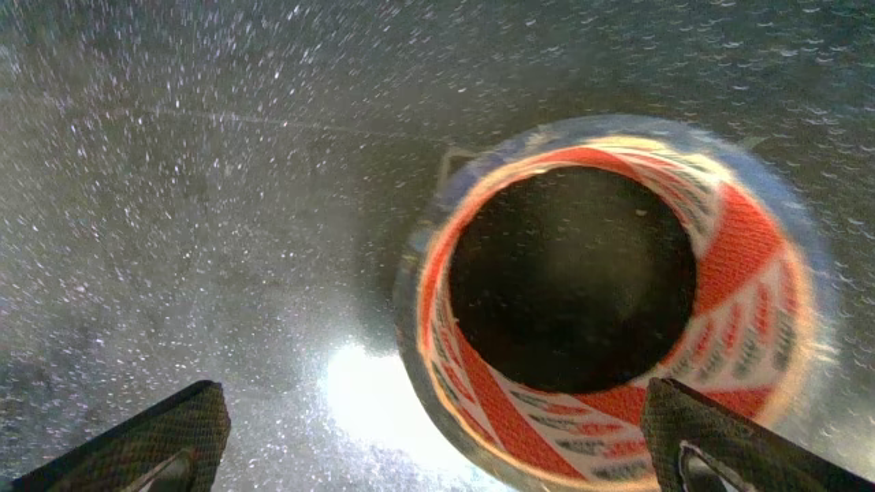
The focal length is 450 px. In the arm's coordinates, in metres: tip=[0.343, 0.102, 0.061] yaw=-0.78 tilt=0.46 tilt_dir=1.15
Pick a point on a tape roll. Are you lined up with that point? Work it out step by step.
Tape roll: pixel (479, 395)
Going straight down, the gripper lands at: (444, 371)
Error right in the picture ≈ 0.008 m
Error up in the picture ≈ -0.010 m
Picture right, in the arm's axes = (cos(yaw), sin(yaw)) = (cos(-0.78), sin(-0.78)) = (0.711, -0.703)
Picture up, in the arm's axes = (-sin(yaw), cos(yaw)) = (0.703, 0.711)
Move = error right × picture right + error up × picture up = 0.008 × (0.711, -0.703) + (-0.010) × (0.703, 0.711) = (-0.001, -0.013) m
New position = tip + move = (0.343, 0.102) + (-0.001, -0.013) = (0.342, 0.089) m
Distance to move = √((-0.001)² + (-0.013)²) = 0.013 m
Lined up (within 0.02 m)? 0.013 < 0.02, so yes
